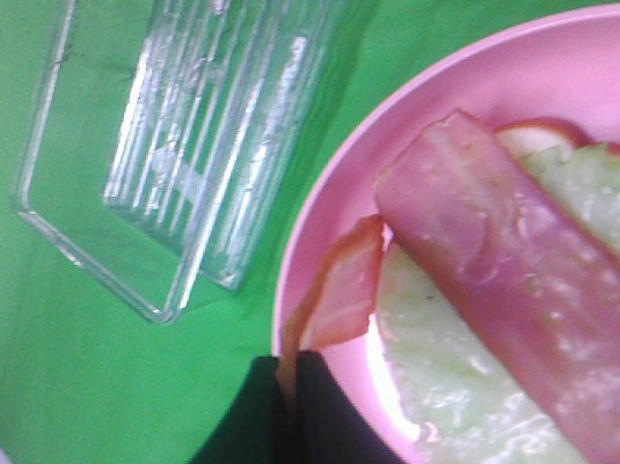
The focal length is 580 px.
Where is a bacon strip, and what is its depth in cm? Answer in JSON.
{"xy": [547, 296], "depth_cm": 16.7}
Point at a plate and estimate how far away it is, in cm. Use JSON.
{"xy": [575, 65], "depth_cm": 17.6}
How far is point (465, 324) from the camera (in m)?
0.182
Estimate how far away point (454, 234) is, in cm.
18.3
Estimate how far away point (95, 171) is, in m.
0.336
